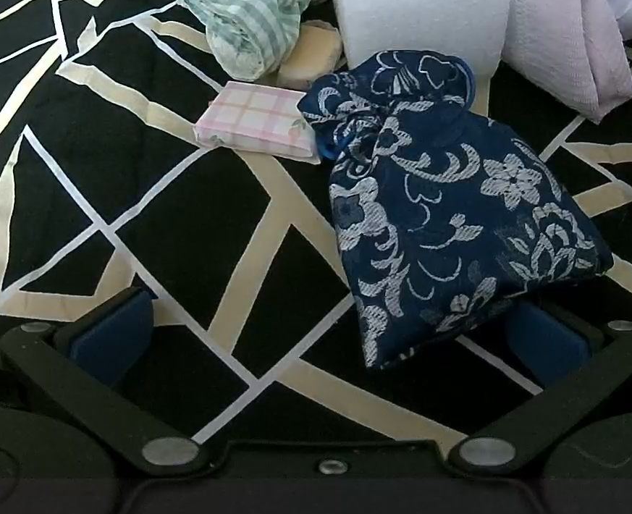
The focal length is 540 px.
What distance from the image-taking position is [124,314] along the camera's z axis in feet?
0.402

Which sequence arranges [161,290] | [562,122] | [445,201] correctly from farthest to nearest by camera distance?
[562,122] → [161,290] → [445,201]

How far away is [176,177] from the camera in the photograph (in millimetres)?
174

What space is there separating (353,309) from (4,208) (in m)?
0.125

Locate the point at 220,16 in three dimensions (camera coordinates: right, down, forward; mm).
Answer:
(-31, -75, 157)

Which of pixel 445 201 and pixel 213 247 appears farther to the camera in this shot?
pixel 213 247

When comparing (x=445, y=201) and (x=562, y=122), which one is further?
(x=562, y=122)

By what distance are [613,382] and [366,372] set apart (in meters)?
0.079

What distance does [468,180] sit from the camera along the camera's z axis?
0.139 meters

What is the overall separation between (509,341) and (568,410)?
7.3 cm

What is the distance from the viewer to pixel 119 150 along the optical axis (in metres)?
0.179

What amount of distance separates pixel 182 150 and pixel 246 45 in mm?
42

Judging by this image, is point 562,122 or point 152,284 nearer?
point 152,284

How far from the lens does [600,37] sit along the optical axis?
158 mm

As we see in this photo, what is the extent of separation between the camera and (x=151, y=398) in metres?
0.142

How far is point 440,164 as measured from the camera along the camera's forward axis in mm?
141

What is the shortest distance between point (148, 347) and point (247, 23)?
4.04 inches

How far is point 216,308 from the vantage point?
0.155m

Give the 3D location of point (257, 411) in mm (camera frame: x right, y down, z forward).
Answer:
(-16, 42, 141)

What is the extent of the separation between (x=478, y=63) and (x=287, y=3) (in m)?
0.070

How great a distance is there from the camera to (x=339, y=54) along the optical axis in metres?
0.194

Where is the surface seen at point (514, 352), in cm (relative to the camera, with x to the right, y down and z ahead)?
(5.3, 2.7, 13.7)

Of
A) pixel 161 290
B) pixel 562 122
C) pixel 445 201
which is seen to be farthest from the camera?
pixel 562 122
